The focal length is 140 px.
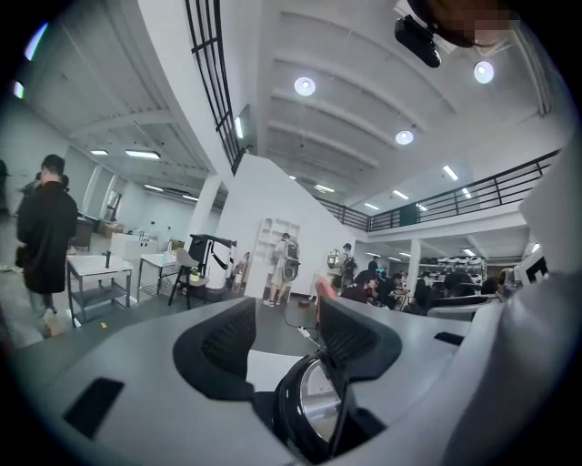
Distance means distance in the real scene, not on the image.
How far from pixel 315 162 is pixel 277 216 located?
15.463ft

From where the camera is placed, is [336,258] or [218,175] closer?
[218,175]

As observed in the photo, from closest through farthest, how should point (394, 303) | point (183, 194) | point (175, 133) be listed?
point (175, 133)
point (394, 303)
point (183, 194)

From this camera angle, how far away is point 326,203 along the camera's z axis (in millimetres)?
5828

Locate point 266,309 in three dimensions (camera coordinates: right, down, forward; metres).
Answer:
(-0.411, 1.517, 2.338)

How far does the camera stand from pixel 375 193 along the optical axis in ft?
20.374

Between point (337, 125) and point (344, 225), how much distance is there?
4.173 metres

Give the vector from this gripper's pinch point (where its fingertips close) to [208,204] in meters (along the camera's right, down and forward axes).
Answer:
(-1.718, -0.576, 2.565)

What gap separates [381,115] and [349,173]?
3.519 meters

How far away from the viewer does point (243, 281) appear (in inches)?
117.28

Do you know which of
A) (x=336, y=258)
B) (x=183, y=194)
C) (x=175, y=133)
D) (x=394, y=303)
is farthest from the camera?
(x=183, y=194)

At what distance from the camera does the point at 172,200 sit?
18.130 ft

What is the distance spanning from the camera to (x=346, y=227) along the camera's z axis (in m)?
5.754

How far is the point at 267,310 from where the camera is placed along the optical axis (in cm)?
231.1

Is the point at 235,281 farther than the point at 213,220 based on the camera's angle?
No

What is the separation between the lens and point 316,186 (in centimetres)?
863.7

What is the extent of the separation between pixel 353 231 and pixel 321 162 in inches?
153.64

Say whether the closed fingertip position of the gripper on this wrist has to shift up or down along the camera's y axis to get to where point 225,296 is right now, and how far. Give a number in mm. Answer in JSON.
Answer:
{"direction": "down", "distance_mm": 1257}

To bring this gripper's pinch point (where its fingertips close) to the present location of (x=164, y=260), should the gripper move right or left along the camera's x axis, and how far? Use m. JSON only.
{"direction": "left", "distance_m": 1.924}

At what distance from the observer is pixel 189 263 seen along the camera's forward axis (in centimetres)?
166.8

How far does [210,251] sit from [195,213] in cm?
104.2

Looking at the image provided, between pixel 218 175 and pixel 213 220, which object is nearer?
pixel 218 175

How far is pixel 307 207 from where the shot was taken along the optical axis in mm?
3958

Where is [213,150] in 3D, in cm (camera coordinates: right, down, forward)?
(-140.8, -145.8, 217.5)

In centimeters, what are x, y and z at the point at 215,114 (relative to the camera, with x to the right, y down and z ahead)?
(-146.3, -230.3, 209.1)

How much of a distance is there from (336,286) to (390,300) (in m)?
1.447

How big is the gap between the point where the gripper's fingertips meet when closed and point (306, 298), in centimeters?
396.3
